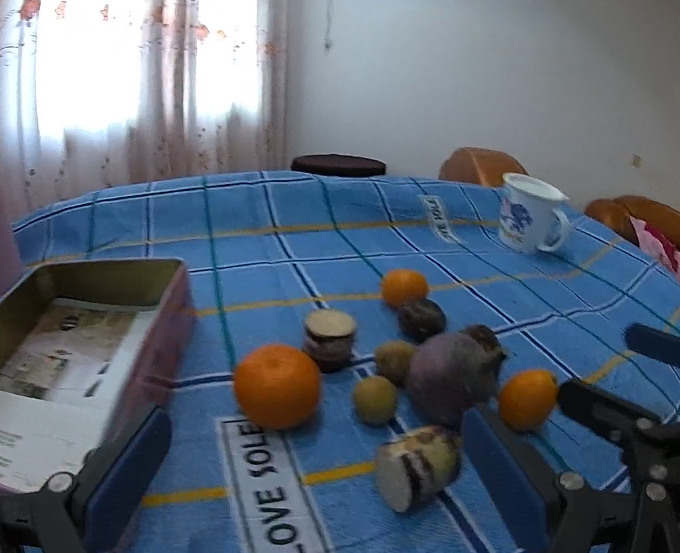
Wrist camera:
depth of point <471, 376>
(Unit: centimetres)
It's about 16.4cm away.

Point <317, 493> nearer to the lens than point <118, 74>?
yes

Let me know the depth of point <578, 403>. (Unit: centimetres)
It's about 11.9cm away.

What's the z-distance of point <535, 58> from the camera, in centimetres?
The camera is 193.4cm from point <535, 58>.

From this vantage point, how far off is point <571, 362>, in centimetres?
Roughly 23.4cm.

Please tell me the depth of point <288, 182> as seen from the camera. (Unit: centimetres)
It's roughly 45.3cm from the lens.

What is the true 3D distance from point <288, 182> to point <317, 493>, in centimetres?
Around 39.2cm, point to point.

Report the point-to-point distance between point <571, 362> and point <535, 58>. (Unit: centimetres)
272.5cm or so.

